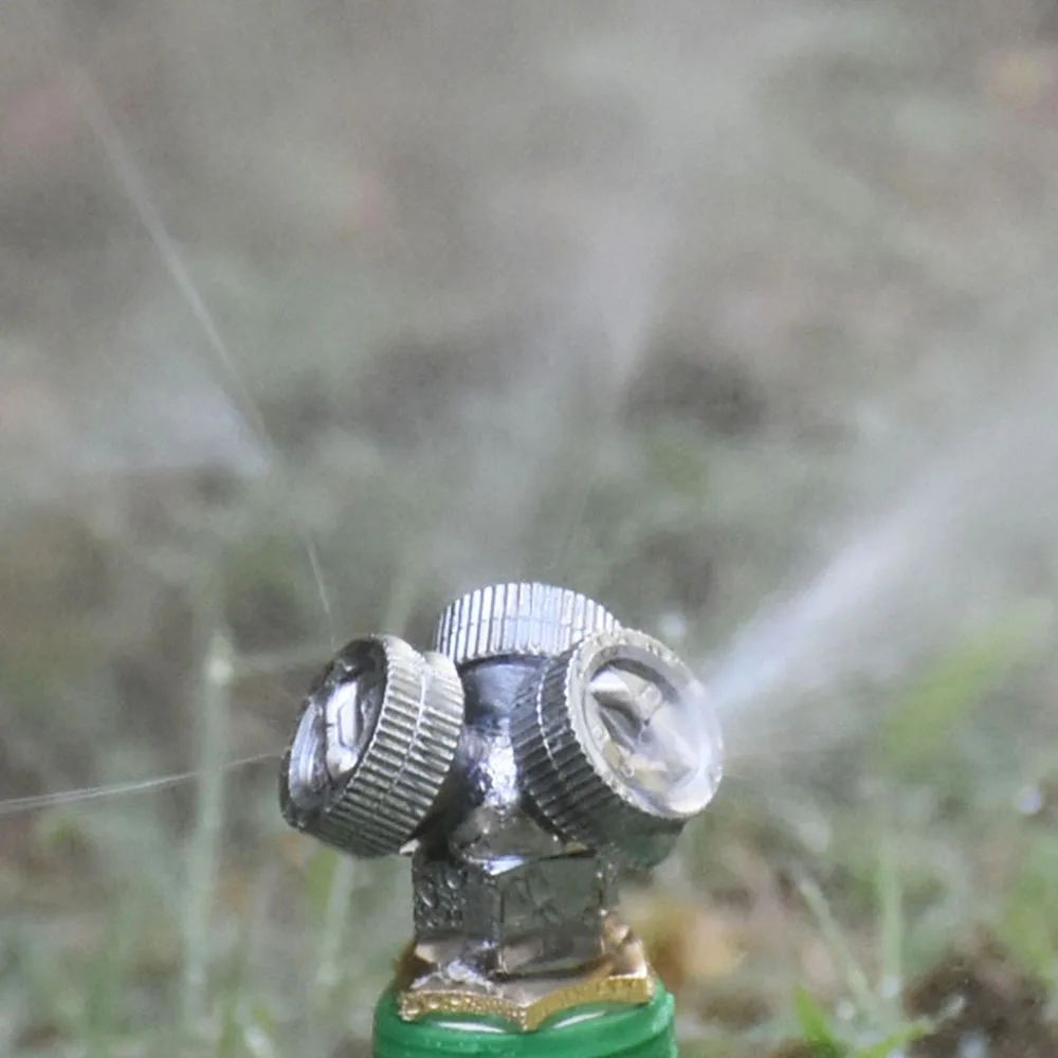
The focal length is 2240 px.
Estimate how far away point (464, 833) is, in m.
0.221
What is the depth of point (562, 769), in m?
0.213
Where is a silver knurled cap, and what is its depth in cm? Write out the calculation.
Location: (589, 770)
Edge pixels: (566, 652), (653, 861)
Apparent size = √((653 − 566)² + (861 − 652)²) = 226 px
Actual size ≈ 2.2 cm
Distance from the camera = focal length × actual size / apparent size = 2240 × 2.2 / 226 = 21.8 cm
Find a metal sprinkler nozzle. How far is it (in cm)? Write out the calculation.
Location: (509, 792)
Edge pixels: (487, 589), (534, 1027)
Apparent size = √((534 − 487)² + (1027 − 589)²) = 441 px
Actual size ≈ 4.3 cm
Distance from the camera = focal length × actual size / apparent size = 2240 × 4.3 / 441 = 21.8 cm
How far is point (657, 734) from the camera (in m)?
0.224
